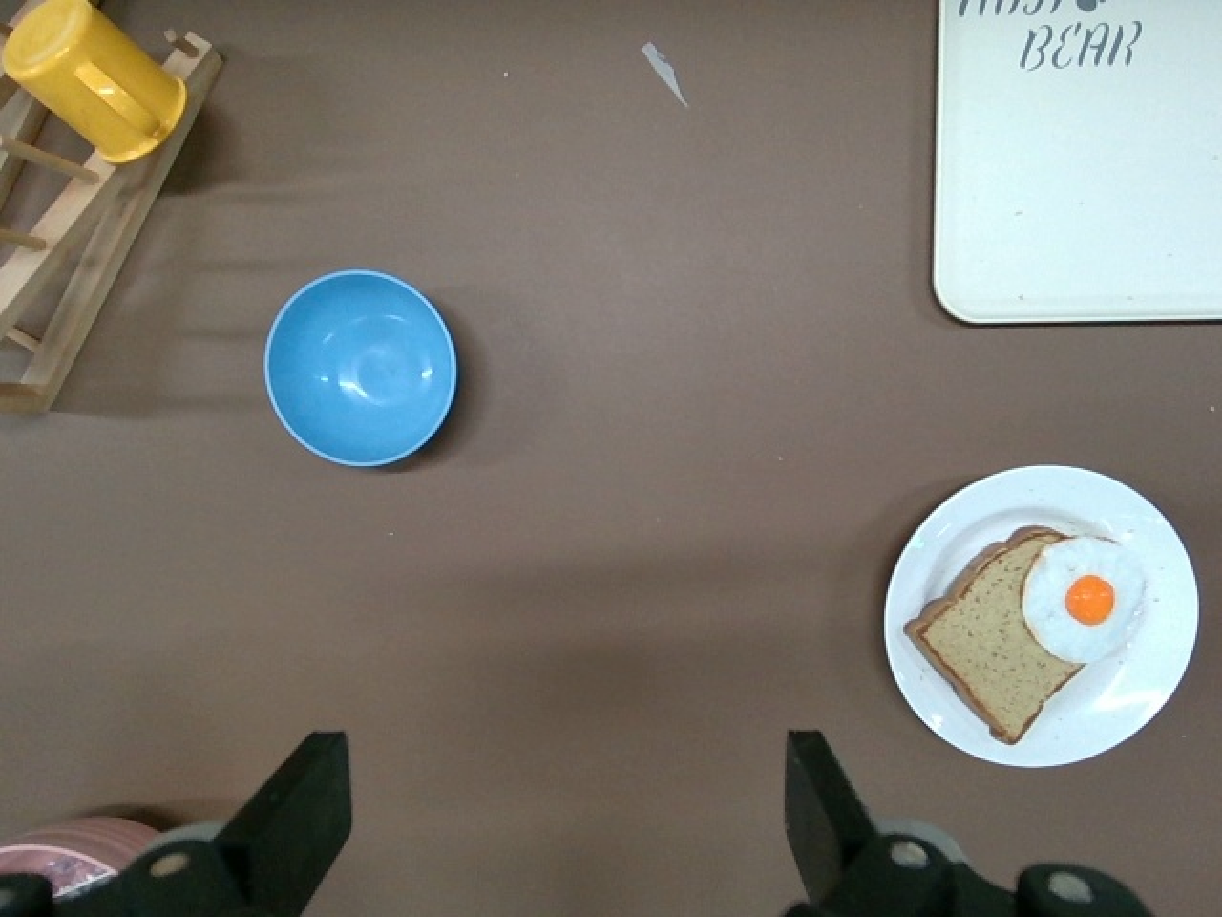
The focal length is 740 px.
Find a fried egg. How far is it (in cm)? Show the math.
Location: (1083, 587)
Edge pixels: (1053, 654), (1110, 541)
Apparent span = √((1110 − 1053)² + (654 − 541)²) = 127 px
Real span ≈ 8.9 cm
Depth = focal length × real span ÷ apparent span = 740 × 8.9 ÷ 127 = 51.9 cm
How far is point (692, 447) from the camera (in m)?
0.554
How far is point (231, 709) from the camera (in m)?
0.584
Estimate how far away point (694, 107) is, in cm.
53.3
